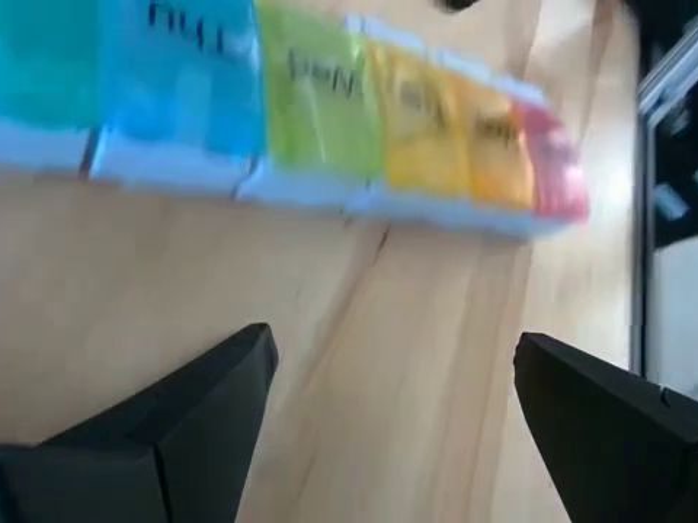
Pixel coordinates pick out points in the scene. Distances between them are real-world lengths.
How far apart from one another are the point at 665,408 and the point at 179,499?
0.228 ft

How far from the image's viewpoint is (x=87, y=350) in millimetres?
105

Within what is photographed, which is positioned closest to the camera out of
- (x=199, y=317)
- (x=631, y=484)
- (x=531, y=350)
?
(x=631, y=484)

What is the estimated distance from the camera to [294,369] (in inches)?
5.13

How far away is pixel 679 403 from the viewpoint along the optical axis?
0.069 metres

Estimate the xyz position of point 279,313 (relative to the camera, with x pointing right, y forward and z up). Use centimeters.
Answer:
(-2.0, 13.4, -1.5)

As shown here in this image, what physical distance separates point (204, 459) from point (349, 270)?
0.089m

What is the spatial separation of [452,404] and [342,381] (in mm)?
44

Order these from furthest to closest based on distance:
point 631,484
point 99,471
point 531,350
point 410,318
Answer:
point 410,318 > point 531,350 > point 631,484 > point 99,471

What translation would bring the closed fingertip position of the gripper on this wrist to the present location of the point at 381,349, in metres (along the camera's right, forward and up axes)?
(0.000, 0.041, -0.008)

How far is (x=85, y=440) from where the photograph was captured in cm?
5.8

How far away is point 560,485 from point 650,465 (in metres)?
0.025

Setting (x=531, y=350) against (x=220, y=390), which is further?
(x=531, y=350)

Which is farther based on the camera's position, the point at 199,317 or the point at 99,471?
the point at 199,317

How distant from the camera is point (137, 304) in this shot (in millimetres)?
114

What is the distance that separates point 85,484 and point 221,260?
0.089 metres

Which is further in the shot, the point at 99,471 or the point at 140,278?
the point at 140,278

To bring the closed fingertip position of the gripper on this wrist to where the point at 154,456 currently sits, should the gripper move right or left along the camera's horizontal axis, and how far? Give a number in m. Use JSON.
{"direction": "left", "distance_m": 0.033}

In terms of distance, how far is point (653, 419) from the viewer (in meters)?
0.064

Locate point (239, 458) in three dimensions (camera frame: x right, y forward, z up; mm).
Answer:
(-20, 84, -36)

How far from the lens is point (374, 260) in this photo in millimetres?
159

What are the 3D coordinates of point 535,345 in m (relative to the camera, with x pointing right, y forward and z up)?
(0.038, 0.094, -0.017)

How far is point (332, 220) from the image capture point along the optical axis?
0.502 feet

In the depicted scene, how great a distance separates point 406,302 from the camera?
16.1 cm

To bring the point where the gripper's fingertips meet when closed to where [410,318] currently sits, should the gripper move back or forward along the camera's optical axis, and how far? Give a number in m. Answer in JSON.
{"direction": "forward", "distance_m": 0.051}

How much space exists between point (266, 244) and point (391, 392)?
0.198 feet

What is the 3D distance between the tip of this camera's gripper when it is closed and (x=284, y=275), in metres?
0.044
